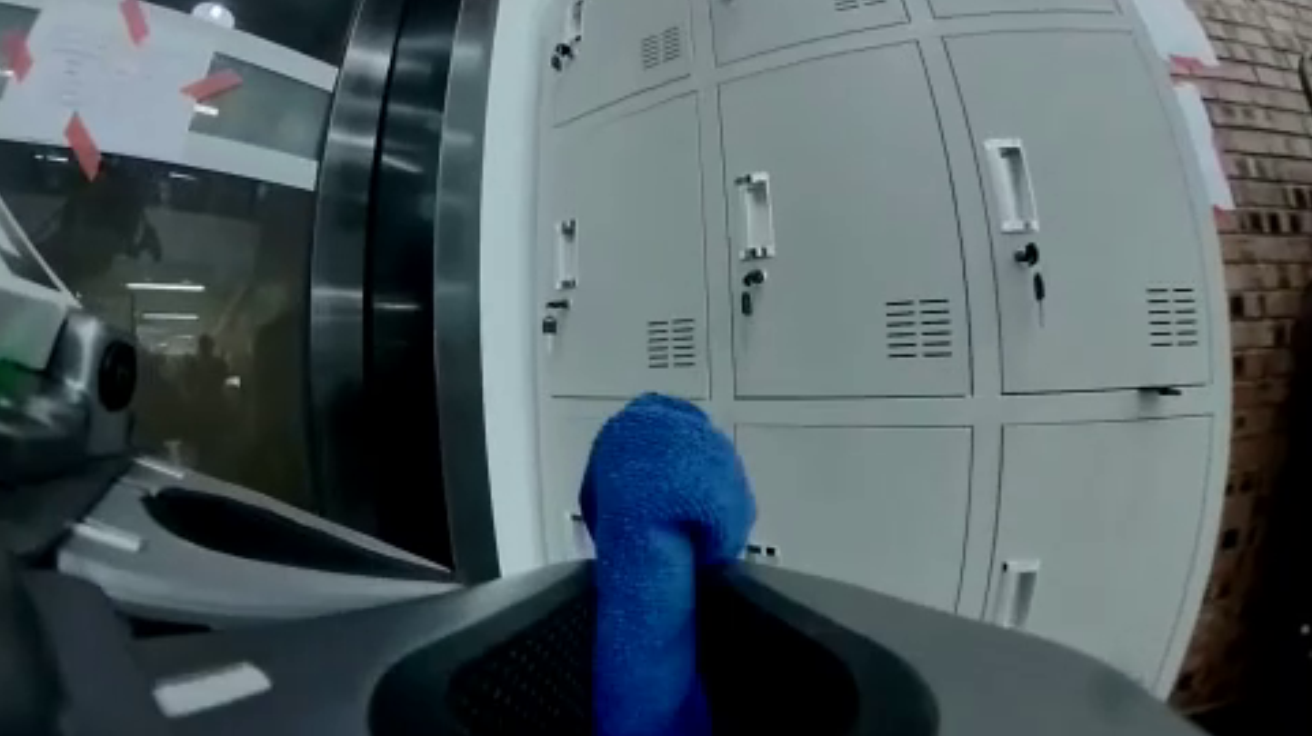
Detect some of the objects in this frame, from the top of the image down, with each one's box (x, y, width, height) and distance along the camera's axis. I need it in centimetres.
1. gray metal locker: [720, 44, 251, 354]; 42.9 cm
2. gray metal locker: [537, 95, 172, 303]; 56.5 cm
3. gray metal locker: [540, 403, 82, 159]; 61.0 cm
4. gray metal locker: [736, 425, 235, 186]; 40.5 cm

